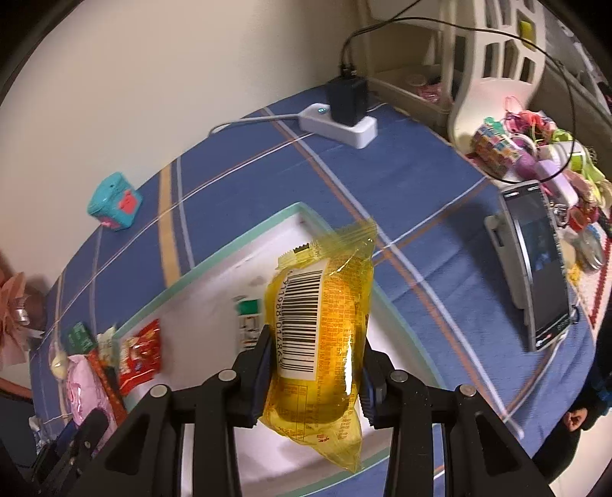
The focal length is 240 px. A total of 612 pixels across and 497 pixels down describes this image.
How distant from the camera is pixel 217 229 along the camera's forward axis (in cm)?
27.2

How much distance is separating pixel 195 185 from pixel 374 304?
31.2cm

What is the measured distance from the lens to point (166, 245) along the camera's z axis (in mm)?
281

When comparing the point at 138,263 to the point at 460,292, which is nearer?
the point at 460,292

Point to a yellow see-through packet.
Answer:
(325, 328)

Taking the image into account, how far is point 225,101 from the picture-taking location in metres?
0.348

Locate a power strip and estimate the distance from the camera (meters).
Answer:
(352, 135), 0.276 meters

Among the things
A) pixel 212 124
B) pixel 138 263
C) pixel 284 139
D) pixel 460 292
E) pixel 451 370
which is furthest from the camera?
pixel 212 124

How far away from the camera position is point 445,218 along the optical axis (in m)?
0.223

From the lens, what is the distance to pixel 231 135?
36.6 centimetres

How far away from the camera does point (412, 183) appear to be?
0.819 ft

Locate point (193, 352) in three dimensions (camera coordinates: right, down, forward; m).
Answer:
(-0.121, 0.087, 0.213)

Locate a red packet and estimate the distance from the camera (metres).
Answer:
(140, 351), 0.183 metres

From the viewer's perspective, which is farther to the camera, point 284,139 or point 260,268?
point 284,139

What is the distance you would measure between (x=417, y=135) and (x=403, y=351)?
0.995 feet

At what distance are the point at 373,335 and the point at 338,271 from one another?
11.7 cm

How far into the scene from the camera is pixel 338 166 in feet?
0.917

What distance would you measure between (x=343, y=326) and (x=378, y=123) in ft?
1.145

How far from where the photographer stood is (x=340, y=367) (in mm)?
85

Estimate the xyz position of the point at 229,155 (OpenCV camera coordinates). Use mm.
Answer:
(-131, -185, 335)
